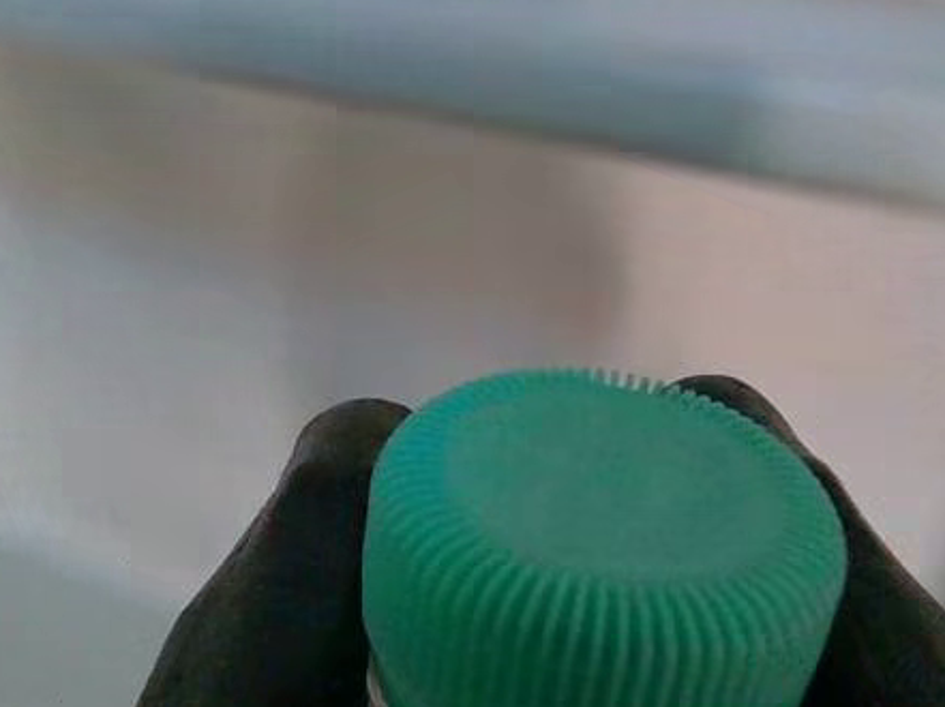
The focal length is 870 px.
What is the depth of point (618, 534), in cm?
6.0
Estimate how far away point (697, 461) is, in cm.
6.7
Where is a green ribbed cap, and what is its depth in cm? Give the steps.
Pixel: (605, 564)
Edge pixels: (367, 532), (811, 670)
Apparent span = √((811 - 367)² + (670 - 532)²) = 465 px
Physical span ≈ 3.2 cm
Depth = focal length × physical span / apparent span = 870 × 3.2 / 465 = 6.0 cm
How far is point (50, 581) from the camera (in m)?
0.262
